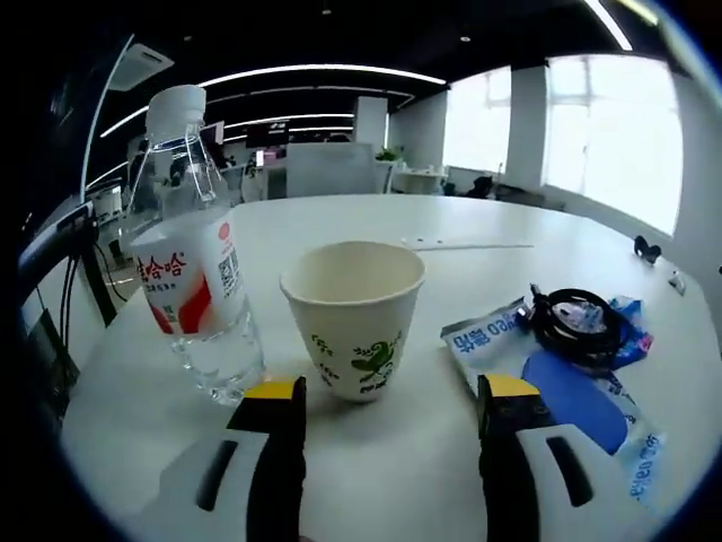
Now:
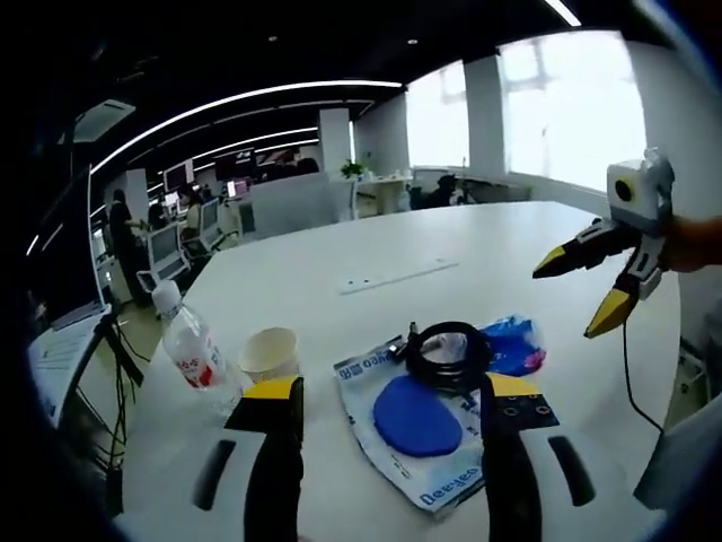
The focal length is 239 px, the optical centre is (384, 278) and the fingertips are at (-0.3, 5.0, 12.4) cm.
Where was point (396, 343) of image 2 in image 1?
[522, 307]
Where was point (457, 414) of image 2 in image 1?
[614, 399]
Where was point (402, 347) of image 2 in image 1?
[531, 311]
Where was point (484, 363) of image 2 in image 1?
[618, 340]
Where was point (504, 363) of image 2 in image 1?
[627, 343]
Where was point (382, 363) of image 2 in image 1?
[512, 330]
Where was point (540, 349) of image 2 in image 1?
[648, 334]
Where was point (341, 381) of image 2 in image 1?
[458, 353]
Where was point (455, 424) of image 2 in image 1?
[617, 410]
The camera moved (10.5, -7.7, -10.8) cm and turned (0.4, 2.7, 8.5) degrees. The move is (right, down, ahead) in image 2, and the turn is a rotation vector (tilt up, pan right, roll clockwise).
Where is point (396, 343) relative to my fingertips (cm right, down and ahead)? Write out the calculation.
In image 1: (522, 307)
Lens distortion: too large to triangulate
Estimated depth: about 30.8 cm
Right of the camera: about 1.6 cm
Down from the camera: about 8.6 cm
From the fingertips = (right, down, depth) - fingertips = (1.6, 8.6, 30.8) - (-0.3, 5.0, 12.4) = (1.9, 3.6, 18.4) cm
Would the fingertips close on that exact spot? no
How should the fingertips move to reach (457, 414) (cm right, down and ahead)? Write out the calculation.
In image 1: (614, 399)
Lens distortion: too large to triangulate
Estimated depth: about 22.0 cm
Right of the camera: about 7.9 cm
Down from the camera: about 14.8 cm
From the fingertips = (right, down, depth) - fingertips = (7.9, 14.8, 22.0) - (-0.3, 5.0, 12.4) = (8.2, 9.8, 9.6) cm
Would the fingertips close on that exact spot? no
